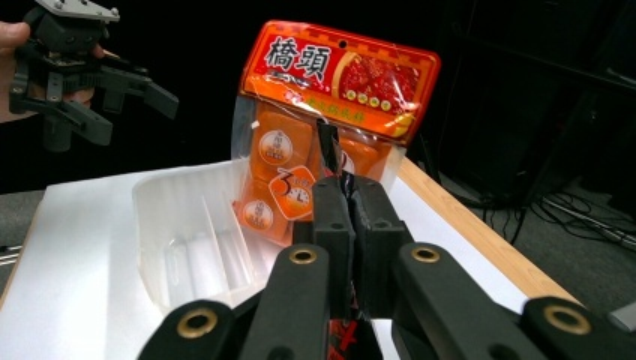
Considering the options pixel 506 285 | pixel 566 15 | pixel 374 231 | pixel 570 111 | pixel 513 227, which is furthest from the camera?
pixel 513 227

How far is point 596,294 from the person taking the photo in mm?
1248

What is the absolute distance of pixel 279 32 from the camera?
331mm

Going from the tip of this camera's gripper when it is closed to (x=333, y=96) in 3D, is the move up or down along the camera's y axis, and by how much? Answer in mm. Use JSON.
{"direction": "up", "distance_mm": 91}

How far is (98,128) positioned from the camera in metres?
0.27

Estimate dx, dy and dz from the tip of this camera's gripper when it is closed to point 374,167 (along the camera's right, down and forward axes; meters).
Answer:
(0.047, -0.022, 0.209)

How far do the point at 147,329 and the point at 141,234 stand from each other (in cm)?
9.1

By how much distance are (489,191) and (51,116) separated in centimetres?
177.6

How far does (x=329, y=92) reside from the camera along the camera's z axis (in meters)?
0.32

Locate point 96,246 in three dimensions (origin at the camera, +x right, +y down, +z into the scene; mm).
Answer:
(-255, 76, 374)

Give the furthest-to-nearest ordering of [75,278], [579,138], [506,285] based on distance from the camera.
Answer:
[579,138] > [506,285] > [75,278]

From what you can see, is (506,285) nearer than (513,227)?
Yes

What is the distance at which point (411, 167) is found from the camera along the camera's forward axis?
0.60 m

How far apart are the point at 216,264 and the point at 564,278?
1491mm

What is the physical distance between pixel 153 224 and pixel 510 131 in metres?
1.56

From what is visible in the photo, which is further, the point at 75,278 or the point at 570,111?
the point at 570,111

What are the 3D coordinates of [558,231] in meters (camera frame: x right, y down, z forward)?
(1.156, 0.242, 1.544)

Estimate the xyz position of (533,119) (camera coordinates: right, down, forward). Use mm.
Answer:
(926, -265, 1382)

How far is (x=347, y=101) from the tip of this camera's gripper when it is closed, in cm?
22.2

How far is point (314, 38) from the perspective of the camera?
32.0 centimetres

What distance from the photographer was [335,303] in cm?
8.0

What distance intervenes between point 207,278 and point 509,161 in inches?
61.63

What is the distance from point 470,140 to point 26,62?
1.67 metres

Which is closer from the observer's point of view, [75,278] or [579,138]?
[75,278]

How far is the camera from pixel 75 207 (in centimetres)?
42.2

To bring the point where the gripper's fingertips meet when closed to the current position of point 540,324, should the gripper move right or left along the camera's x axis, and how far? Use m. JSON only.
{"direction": "right", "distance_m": 0.028}

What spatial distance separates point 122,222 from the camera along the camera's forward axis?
1.337ft
